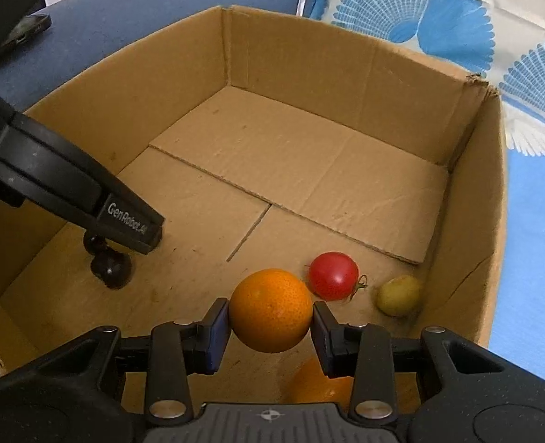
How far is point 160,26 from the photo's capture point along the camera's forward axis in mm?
299

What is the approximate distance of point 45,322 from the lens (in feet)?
0.639

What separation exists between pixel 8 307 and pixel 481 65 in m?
0.642

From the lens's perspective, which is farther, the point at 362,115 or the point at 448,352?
the point at 362,115

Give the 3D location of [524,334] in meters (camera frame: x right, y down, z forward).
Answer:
(0.211, 0.094, 0.225)

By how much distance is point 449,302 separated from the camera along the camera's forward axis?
155mm

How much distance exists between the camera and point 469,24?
16.07 inches

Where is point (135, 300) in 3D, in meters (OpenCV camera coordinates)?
(-0.090, 0.052, 0.215)

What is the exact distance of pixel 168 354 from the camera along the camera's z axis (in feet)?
0.254

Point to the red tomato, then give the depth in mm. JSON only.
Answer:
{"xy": [333, 274], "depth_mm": 210}

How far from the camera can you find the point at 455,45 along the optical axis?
17.34 inches

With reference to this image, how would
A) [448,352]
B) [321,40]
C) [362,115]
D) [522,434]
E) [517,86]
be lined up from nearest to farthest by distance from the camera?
[522,434] → [448,352] → [321,40] → [362,115] → [517,86]

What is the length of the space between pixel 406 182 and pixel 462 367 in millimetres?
239

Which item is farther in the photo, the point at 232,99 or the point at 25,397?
the point at 232,99

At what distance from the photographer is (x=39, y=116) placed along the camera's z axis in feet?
0.631

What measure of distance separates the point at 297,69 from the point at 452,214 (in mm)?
201

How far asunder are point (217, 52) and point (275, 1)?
181 mm

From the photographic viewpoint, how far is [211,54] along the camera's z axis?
331mm
